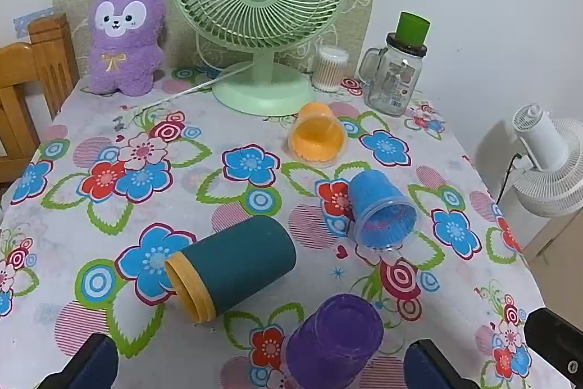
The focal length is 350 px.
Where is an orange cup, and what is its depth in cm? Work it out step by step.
Location: (315, 134)
Endpoints: (294, 124), (345, 145)
Size in pixels = sqrt((345 - 294)**2 + (145 - 124)**2) = 55 px
Real size ~ 7.3 cm
Distance from the camera = focal length * real size / size in pixels = 350 * 7.3 / 55 = 46.5 cm
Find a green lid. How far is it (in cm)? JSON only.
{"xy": [412, 29], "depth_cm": 44.4}
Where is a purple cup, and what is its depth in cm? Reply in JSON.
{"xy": [335, 343], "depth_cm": 22.8}
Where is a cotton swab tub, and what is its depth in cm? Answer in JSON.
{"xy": [329, 68], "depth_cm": 55.6}
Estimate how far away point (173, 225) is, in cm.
37.6
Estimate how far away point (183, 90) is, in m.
0.549
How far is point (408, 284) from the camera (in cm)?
35.5
